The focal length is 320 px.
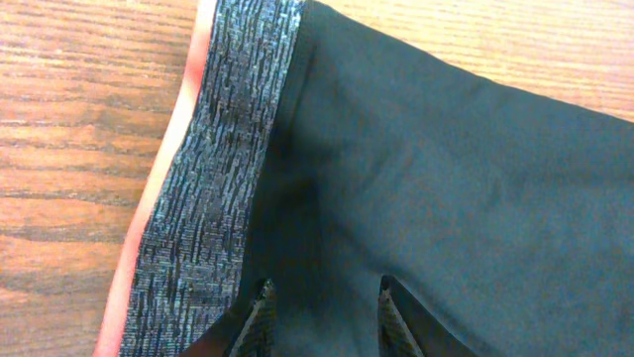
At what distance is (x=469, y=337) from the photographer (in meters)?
0.160

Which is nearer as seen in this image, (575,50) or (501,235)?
(501,235)

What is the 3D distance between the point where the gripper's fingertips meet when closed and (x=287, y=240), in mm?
55

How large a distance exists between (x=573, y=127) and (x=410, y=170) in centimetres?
13.6

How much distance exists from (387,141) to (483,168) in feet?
0.215

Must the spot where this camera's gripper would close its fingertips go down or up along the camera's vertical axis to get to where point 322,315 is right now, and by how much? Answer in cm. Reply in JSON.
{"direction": "down", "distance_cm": 2.7}

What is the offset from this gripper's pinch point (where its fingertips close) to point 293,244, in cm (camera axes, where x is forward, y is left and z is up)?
(5.3, 1.1, 0.4)

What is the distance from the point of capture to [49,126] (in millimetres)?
136

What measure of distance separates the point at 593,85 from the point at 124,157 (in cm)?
32.5

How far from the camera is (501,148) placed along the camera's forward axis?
0.198 m

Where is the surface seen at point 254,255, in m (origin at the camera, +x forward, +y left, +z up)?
(0.141, 0.029, -0.033)

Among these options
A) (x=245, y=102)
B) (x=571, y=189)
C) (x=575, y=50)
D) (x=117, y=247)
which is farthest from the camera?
(x=575, y=50)

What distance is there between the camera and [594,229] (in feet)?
0.664

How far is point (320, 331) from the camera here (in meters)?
0.141

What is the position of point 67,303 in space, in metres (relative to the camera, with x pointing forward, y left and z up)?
(0.122, 0.096, -0.048)

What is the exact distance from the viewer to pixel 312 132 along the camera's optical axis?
0.164m

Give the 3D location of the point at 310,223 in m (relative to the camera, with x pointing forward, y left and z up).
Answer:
(0.153, 0.004, -0.021)

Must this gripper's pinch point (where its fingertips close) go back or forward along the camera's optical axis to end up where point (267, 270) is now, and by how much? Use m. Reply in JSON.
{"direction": "forward", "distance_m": 0.046}

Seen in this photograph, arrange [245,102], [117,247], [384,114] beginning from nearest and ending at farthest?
[117,247] → [245,102] → [384,114]

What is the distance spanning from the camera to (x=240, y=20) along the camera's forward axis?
0.154 m

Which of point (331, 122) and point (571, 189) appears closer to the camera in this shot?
point (331, 122)

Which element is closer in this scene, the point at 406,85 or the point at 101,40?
the point at 101,40

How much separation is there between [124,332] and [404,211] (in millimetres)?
134

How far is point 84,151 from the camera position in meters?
0.137

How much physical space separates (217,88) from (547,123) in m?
0.211

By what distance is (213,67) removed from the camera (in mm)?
147

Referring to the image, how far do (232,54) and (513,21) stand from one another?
8.56 inches
